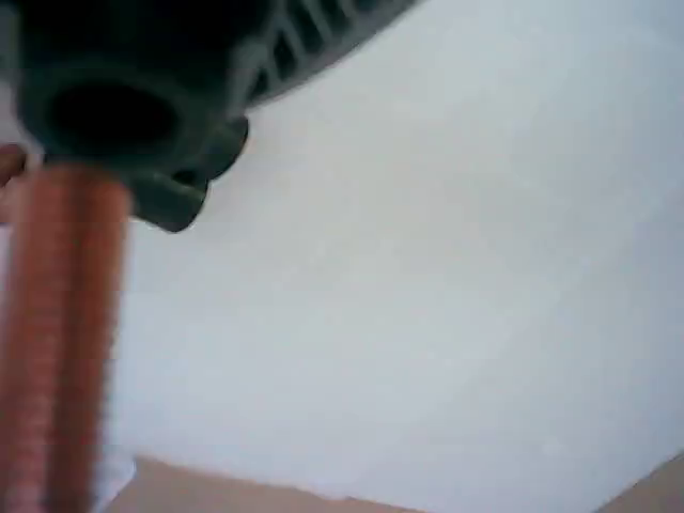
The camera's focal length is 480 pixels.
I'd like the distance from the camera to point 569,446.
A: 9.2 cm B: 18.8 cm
B
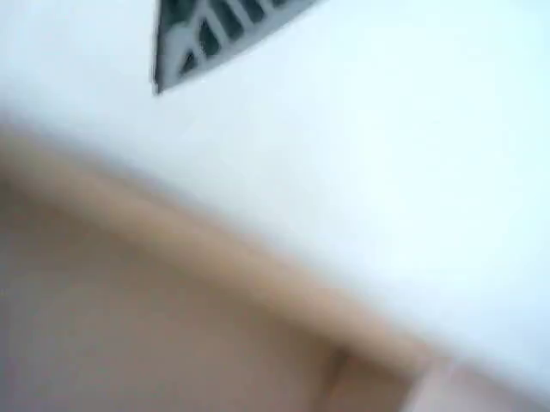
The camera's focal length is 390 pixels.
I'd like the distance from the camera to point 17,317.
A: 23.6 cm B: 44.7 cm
A
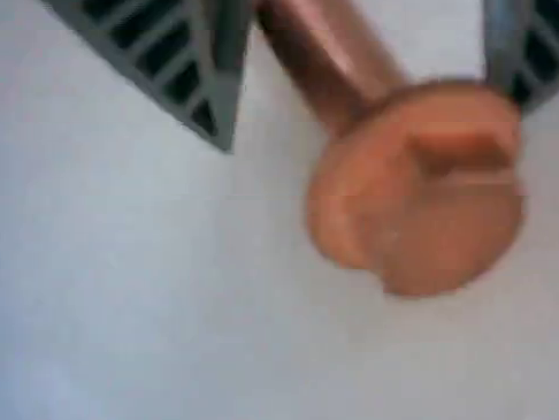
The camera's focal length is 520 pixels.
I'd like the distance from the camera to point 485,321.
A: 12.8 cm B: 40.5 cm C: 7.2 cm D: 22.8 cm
A
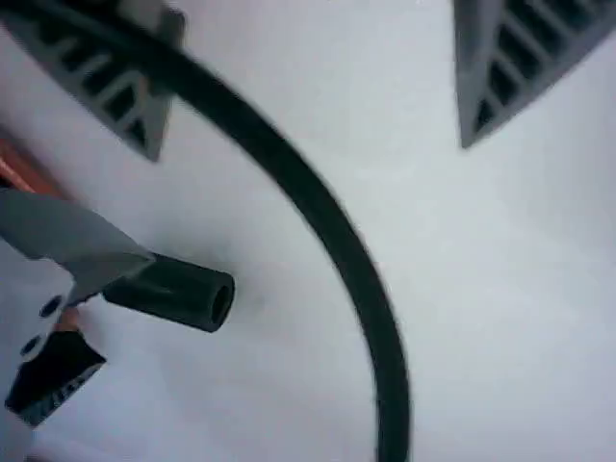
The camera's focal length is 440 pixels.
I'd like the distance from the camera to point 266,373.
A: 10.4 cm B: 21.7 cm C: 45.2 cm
B
